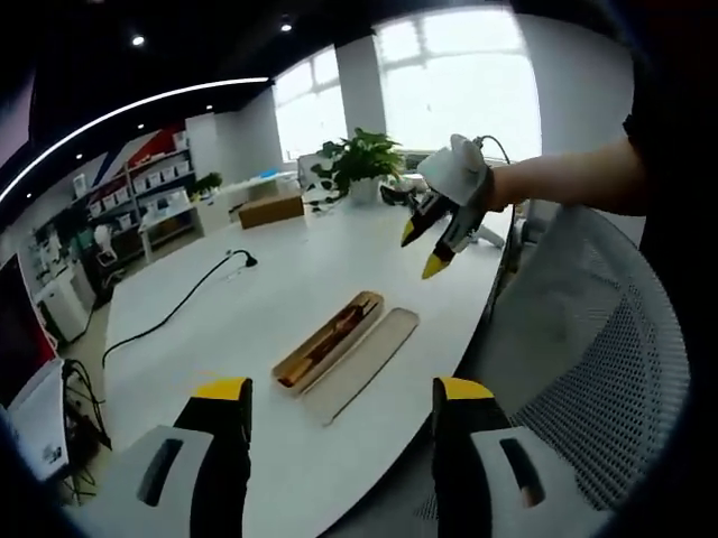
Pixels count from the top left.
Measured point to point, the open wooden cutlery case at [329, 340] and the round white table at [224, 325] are 24 centimeters apart.
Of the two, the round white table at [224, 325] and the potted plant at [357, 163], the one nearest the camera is the round white table.
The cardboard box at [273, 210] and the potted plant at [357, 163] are 44 centimeters apart.
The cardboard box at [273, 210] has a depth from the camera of 101 centimeters.
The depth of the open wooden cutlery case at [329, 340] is 37 centimeters.
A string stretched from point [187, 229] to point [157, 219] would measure 205 centimeters.
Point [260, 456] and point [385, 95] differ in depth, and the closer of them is point [260, 456].
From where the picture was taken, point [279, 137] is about 404 centimeters away.
